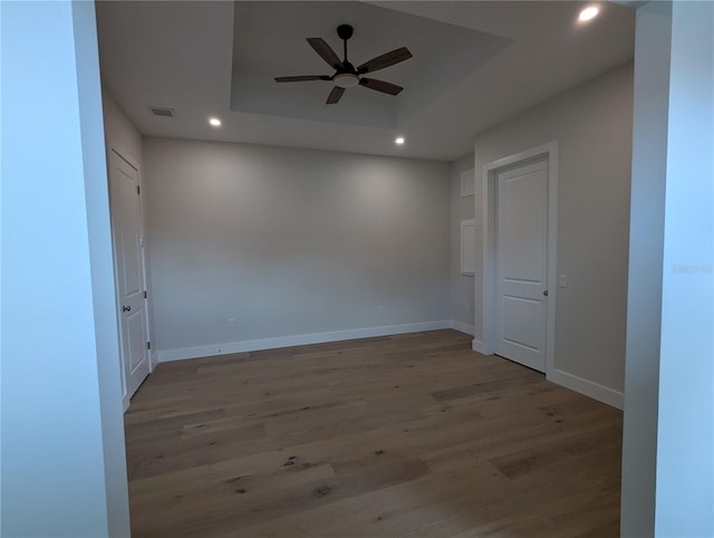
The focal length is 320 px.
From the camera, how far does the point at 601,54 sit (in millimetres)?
2449

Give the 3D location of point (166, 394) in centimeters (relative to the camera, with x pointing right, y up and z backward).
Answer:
(-187, -123, -314)

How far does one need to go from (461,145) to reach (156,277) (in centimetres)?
445

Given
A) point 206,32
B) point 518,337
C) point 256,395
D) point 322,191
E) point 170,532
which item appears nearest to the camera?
point 170,532

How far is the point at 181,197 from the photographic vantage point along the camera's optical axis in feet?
13.4

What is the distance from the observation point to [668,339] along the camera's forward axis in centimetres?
117

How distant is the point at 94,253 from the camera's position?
2.40 feet

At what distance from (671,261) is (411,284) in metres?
4.16

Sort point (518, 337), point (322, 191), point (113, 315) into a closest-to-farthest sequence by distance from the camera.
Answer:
point (113, 315), point (518, 337), point (322, 191)

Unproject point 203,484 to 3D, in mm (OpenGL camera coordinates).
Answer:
(-912, -1284, -1902)

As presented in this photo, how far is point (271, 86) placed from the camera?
11.3ft

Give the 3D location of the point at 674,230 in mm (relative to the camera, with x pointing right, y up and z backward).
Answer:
(1151, 140, -1160)

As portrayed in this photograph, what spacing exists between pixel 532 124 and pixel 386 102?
1.65 metres

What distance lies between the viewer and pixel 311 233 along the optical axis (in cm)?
468

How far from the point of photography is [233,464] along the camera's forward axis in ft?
6.82

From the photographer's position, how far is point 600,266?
285 centimetres

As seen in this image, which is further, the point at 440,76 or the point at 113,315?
the point at 440,76

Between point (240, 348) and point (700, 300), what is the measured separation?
4399 mm

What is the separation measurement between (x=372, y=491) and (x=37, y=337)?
1.78m

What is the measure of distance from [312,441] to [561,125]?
3.62m

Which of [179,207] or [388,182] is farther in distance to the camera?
[388,182]

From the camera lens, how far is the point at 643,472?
121 cm

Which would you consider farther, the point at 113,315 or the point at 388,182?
the point at 388,182
